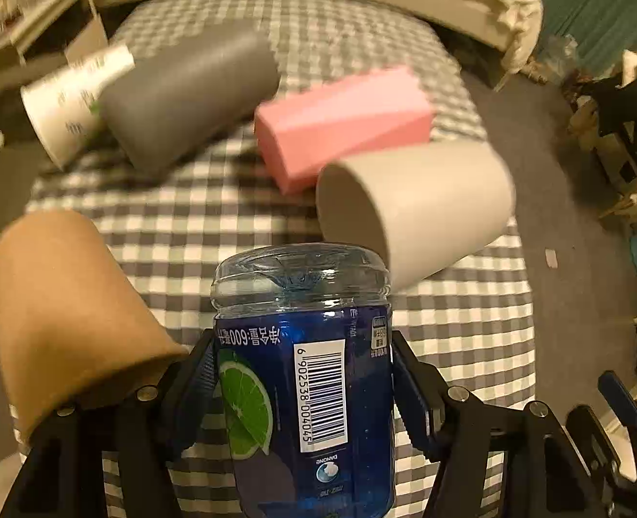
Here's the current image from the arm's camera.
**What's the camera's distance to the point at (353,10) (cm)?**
27.0

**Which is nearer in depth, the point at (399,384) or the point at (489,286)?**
point at (399,384)

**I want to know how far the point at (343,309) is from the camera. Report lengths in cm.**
8.7

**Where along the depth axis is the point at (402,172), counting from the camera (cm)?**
11.9

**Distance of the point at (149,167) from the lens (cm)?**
14.6

